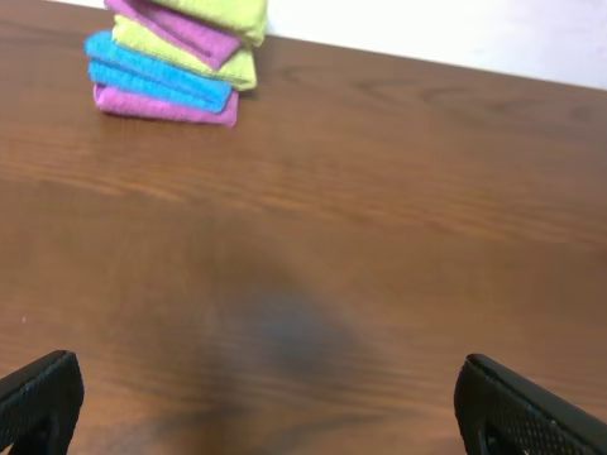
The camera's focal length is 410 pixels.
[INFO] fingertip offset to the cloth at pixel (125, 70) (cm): 14 left, then 3 up, then 37 forward
